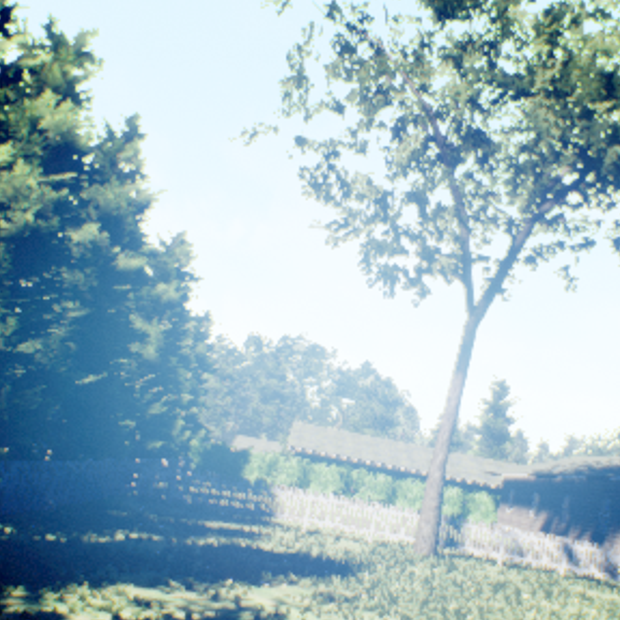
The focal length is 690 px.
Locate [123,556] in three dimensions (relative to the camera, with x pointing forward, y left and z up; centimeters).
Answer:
(1242, 324, -442)

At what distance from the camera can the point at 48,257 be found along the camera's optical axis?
18438 millimetres

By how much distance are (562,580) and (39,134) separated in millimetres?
21105

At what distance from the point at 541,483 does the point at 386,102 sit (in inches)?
1042

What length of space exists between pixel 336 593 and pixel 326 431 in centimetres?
4555

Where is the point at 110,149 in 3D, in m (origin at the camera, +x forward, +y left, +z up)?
(24.22, 6.49, 5.26)

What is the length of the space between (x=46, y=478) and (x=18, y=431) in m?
2.48

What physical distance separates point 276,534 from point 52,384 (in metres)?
8.06

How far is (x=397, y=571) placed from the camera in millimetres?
17128

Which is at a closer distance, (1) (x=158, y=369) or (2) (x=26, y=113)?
(2) (x=26, y=113)

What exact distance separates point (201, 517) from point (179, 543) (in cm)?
704

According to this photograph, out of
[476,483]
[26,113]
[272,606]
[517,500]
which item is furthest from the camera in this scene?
[476,483]

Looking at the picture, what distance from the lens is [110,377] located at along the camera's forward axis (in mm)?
24337

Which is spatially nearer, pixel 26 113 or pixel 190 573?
pixel 190 573

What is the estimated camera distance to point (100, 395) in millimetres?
22376

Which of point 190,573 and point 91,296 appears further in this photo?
point 91,296

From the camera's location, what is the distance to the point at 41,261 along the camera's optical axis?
62.0 ft

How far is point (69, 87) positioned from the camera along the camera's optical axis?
1929 centimetres

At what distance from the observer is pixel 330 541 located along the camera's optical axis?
22816mm

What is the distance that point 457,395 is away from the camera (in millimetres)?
24129

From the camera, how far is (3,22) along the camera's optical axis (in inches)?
579

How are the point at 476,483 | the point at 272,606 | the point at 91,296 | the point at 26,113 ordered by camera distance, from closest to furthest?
the point at 272,606 < the point at 26,113 < the point at 91,296 < the point at 476,483

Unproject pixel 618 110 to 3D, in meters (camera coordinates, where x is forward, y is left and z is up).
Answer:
(23.44, -10.86, 6.89)
